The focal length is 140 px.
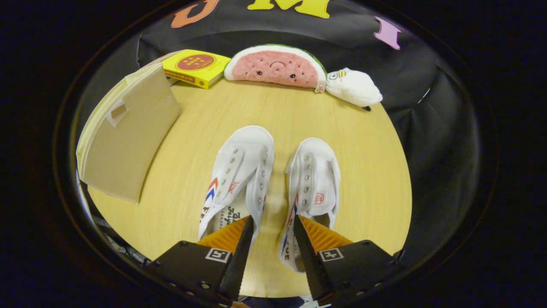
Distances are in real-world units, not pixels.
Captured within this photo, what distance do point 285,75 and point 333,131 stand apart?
0.220 metres

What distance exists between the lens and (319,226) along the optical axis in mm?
109

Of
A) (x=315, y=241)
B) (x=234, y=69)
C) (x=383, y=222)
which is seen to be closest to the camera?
(x=315, y=241)

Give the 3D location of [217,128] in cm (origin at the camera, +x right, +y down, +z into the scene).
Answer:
(-12.7, -6.7, 26.8)

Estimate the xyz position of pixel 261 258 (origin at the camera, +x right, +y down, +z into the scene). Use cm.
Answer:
(-2.4, 17.9, 15.3)

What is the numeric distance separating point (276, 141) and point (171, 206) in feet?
0.817

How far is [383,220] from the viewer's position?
19.9cm

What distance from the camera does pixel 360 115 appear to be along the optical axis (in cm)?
37.1

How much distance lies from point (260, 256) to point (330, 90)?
20.26 inches

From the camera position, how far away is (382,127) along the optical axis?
0.365 m

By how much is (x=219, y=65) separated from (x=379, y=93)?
52.9cm

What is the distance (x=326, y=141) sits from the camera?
0.944ft

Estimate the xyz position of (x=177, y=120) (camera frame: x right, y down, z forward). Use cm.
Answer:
(-25.3, -10.3, 26.7)

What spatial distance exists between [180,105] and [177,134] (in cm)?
13.0

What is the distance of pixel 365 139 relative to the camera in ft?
1.029

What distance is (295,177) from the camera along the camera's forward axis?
191 millimetres

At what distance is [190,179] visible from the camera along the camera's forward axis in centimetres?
20.5

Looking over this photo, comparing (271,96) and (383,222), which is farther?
(271,96)

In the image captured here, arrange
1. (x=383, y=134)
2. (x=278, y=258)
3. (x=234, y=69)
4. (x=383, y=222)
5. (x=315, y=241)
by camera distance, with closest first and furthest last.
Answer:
(x=315, y=241) → (x=278, y=258) → (x=383, y=222) → (x=234, y=69) → (x=383, y=134)

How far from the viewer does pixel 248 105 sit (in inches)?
12.48

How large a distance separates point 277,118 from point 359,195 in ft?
0.852

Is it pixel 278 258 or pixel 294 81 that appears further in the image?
pixel 294 81
